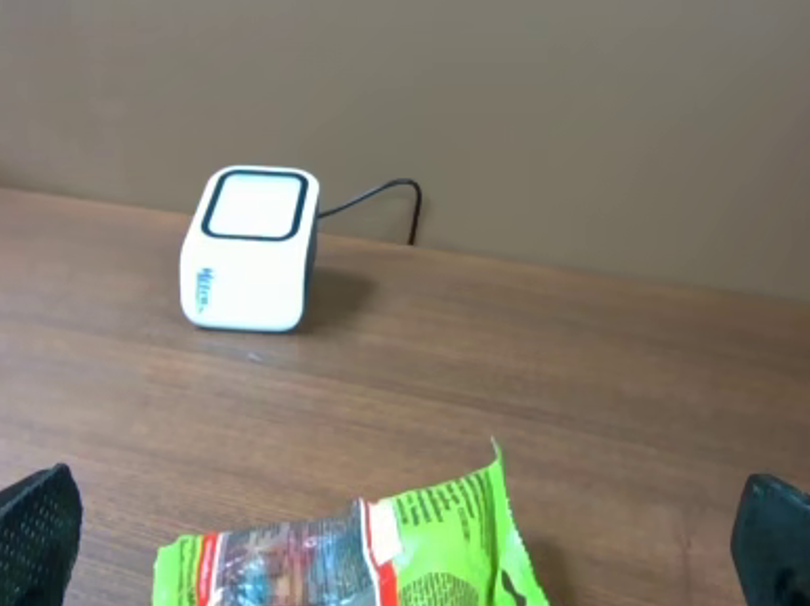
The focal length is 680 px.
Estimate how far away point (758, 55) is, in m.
0.521
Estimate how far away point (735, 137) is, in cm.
55.0
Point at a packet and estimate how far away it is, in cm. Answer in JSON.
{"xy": [401, 569], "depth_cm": 26.4}
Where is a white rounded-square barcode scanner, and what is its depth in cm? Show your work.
Location: (248, 250)
Endpoints: (184, 243), (314, 253)
Span in pixels = √((314 - 184)² + (253 - 243)²) = 130 px
Physical span ≈ 9.3 cm
Distance from the camera = focal length × physical span / span in pixels = 680 × 9.3 / 130 = 48.6 cm
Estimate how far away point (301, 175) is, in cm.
54.6
